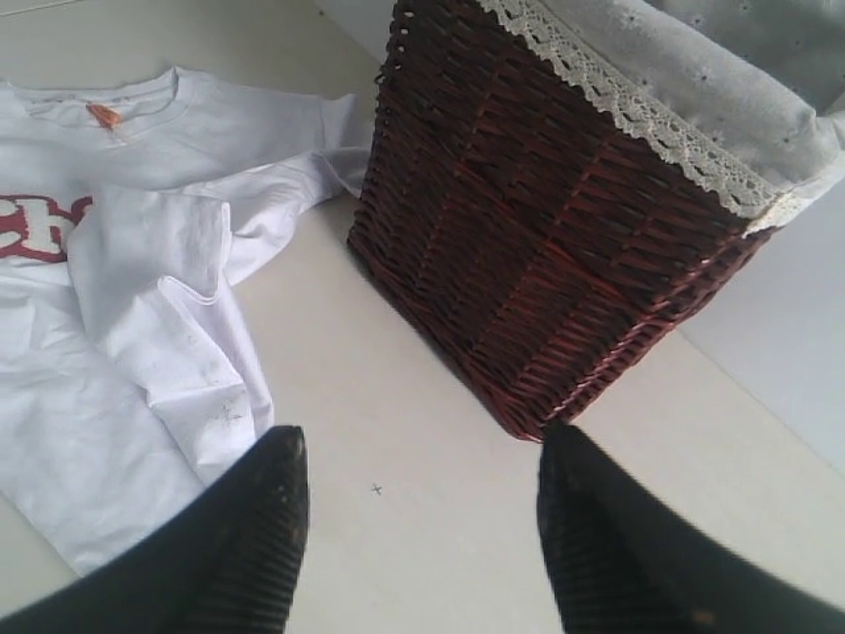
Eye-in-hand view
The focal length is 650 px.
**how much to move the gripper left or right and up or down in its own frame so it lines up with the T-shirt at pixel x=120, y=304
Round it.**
left by 0.22 m / down by 0.11 m

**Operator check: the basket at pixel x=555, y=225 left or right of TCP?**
right

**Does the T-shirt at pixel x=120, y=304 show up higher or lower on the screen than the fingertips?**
higher

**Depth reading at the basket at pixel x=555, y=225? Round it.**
0.43 m

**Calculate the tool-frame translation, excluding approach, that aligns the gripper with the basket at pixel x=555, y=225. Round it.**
right by 0.09 m / down by 0.04 m

